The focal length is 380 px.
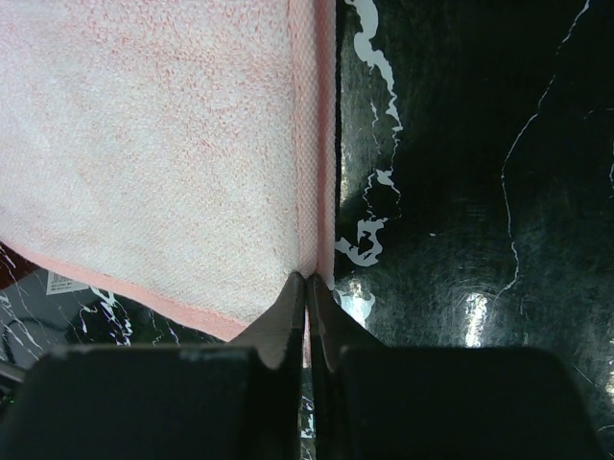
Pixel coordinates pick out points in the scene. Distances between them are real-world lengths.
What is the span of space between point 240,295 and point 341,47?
4.23 inches

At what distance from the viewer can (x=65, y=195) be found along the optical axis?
174 millimetres

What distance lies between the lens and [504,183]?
0.335ft

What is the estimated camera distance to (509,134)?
95mm

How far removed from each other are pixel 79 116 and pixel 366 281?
12.7 centimetres

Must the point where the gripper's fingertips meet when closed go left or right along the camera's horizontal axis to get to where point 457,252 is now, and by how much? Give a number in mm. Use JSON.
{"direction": "right", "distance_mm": 48}

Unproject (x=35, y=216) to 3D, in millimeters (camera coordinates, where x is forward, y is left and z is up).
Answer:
(192, 143, 9)

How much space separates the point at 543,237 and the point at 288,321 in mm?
76

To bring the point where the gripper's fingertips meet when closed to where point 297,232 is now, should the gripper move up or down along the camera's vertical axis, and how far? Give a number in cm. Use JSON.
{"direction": "up", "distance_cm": 2.0}

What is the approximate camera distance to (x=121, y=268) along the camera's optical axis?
18.8 cm

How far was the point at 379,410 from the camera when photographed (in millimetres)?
31

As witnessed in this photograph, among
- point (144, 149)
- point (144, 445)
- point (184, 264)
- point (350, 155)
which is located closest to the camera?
point (144, 445)

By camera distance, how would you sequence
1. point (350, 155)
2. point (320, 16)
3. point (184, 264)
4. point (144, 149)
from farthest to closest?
point (184, 264)
point (144, 149)
point (350, 155)
point (320, 16)

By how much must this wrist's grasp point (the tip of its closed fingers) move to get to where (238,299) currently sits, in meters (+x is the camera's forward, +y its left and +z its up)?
(0.017, 0.030, -0.010)

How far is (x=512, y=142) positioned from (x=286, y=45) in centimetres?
6.4

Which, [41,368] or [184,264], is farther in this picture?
[184,264]

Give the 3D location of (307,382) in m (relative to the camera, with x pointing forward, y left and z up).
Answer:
(0.101, 0.001, -0.040)

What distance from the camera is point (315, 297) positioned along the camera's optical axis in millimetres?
116

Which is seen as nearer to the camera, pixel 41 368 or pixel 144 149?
pixel 41 368

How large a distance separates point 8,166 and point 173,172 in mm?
101

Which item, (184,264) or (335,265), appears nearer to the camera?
(335,265)

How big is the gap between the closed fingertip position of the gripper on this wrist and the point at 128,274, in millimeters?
99

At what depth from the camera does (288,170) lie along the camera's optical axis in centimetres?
12.1

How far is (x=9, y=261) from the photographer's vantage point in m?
0.271

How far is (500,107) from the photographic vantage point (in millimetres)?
92

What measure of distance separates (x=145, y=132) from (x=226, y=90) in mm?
41

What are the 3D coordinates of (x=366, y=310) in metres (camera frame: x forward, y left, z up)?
(0.151, -0.022, -0.031)
